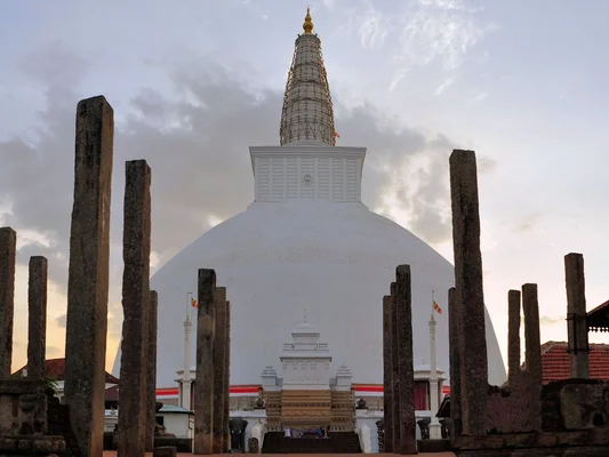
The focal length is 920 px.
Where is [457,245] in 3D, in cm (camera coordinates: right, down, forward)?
(160, 17, 959)

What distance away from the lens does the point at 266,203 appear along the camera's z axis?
133 feet

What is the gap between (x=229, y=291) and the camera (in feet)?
118

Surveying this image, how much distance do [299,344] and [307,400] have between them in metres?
2.38

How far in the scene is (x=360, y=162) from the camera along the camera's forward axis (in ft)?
136

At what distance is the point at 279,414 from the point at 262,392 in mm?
926

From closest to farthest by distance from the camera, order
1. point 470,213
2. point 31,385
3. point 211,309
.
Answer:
point 31,385 → point 470,213 → point 211,309

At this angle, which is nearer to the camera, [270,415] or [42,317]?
[42,317]

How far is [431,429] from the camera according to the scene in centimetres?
2704

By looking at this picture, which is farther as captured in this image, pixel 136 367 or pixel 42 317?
pixel 42 317

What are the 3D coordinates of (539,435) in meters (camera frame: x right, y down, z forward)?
(1.96, 1.73, 7.66)

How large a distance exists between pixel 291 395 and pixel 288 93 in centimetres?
1723

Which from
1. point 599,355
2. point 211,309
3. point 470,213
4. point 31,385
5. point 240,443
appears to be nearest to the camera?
point 31,385

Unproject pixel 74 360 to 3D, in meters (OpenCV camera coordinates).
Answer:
(-2.16, 1.24, 8.64)

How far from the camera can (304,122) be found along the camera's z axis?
4222 centimetres

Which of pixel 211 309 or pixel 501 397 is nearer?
pixel 501 397

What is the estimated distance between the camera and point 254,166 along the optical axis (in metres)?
40.9

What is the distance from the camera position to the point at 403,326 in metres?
14.5

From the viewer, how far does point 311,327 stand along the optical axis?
107 ft

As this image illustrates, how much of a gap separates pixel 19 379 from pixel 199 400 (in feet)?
21.0

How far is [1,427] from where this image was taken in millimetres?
7837

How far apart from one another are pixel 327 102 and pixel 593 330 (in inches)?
1002

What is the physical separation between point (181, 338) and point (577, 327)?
2202cm
